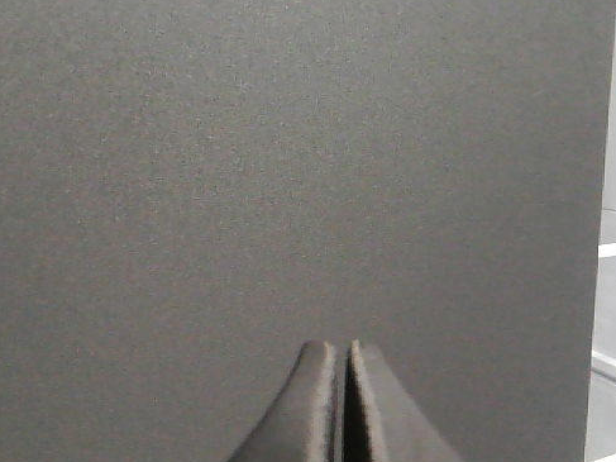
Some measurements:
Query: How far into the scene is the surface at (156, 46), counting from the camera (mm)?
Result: Looks like 295 millimeters.
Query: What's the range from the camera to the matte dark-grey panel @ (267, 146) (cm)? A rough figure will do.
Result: I'd say 32 centimeters.
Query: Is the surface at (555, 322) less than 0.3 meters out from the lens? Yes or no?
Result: No.
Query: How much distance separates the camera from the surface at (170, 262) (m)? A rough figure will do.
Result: 0.31 meters, roughly.
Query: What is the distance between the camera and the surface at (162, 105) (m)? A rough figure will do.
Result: Estimated at 0.30 meters.
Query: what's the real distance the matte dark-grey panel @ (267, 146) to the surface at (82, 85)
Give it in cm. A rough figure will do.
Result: Straight line: 9 centimeters.
